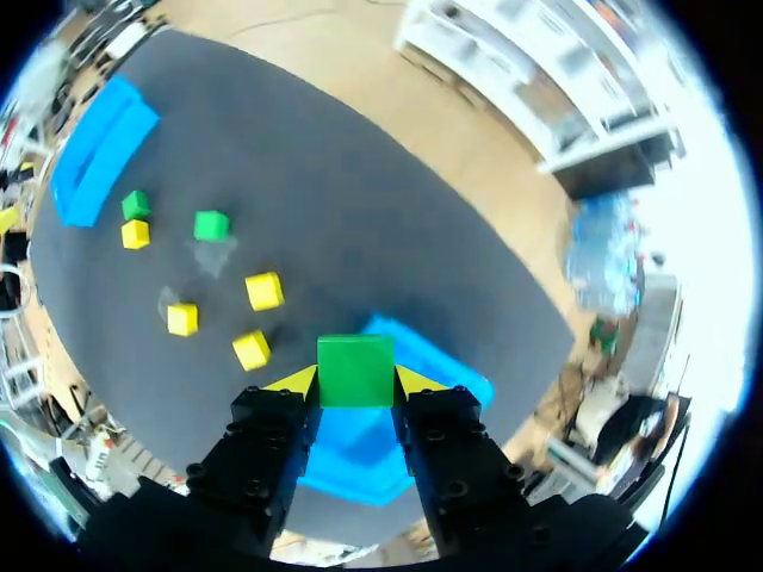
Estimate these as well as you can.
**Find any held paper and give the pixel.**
This photo doesn't show any held paper.

**Is a green cube in the frame?**
Yes

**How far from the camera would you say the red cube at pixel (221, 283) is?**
I don't see the red cube anywhere in the frame.

